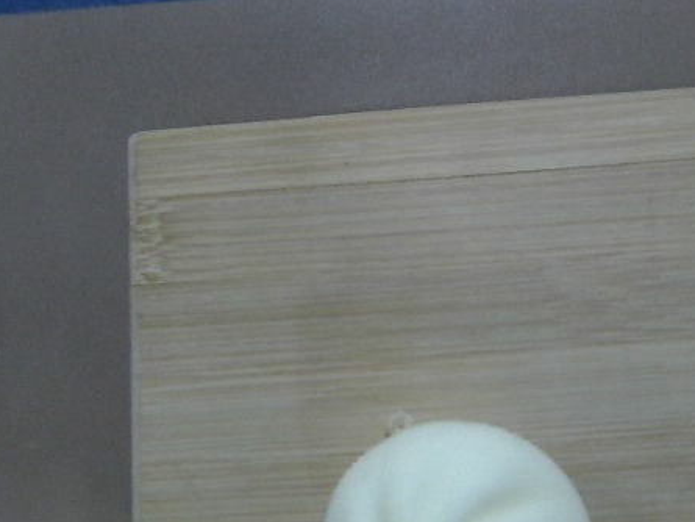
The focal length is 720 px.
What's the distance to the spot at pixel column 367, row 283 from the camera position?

The depth is 18.5 cm.

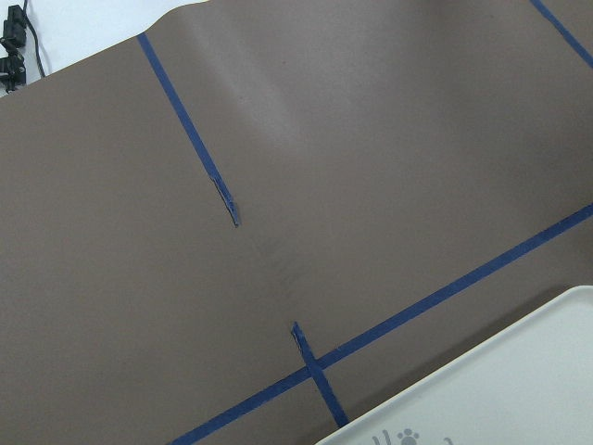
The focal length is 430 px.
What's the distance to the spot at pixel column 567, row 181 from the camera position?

The depth is 41.1 cm.

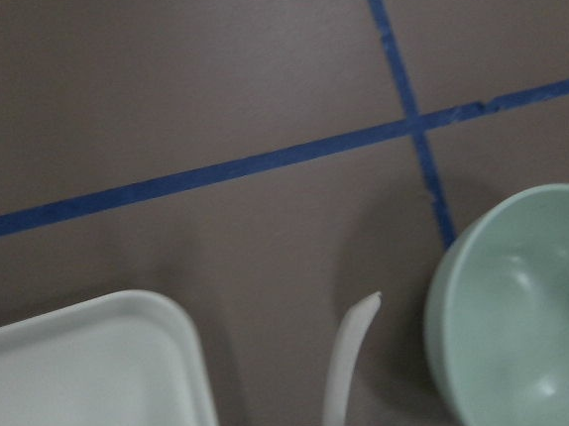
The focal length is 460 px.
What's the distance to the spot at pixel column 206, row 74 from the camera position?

The depth is 28.6 cm.

